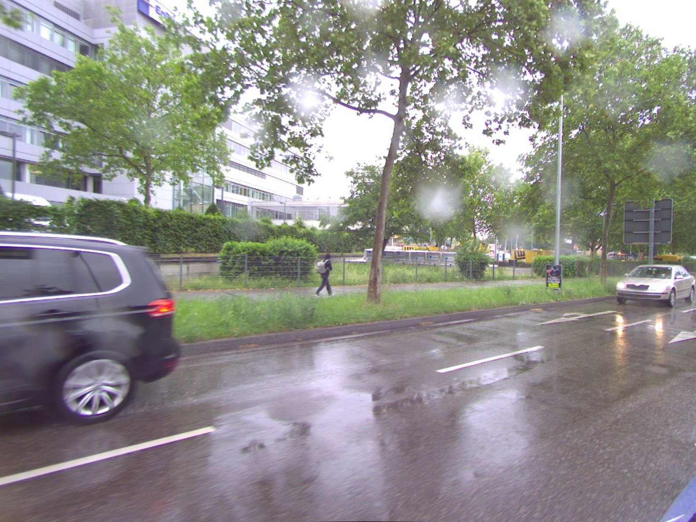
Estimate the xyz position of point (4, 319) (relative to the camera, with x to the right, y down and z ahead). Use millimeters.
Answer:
(-2746, 450, 3589)

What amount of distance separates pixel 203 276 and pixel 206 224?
149 inches

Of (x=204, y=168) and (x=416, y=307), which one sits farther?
(x=204, y=168)

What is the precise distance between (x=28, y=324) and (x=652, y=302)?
58.0ft

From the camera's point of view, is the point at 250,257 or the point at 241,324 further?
the point at 250,257

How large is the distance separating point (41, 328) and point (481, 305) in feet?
34.2

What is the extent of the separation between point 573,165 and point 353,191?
1691cm

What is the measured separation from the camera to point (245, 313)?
8.49 m

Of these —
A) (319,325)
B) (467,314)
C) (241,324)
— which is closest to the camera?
(241,324)

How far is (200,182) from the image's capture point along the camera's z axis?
217 ft

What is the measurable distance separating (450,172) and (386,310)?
6353 millimetres

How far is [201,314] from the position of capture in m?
8.38

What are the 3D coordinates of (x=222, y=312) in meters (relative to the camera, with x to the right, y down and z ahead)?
(-2.44, 0.96, 8.55)

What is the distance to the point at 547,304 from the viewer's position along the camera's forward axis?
13772 mm

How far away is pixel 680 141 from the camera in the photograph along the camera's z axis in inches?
667

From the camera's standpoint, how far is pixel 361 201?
31.0m

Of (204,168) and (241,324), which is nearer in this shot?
(241,324)

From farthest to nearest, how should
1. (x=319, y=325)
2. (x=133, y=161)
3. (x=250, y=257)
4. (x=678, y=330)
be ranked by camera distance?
(x=133, y=161)
(x=250, y=257)
(x=678, y=330)
(x=319, y=325)

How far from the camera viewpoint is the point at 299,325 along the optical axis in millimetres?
8270

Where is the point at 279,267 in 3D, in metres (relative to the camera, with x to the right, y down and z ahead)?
(-3.18, 0.30, 20.35)

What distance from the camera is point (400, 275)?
23.6m

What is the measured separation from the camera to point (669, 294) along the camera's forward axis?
14.3m

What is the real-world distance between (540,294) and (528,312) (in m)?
2.73
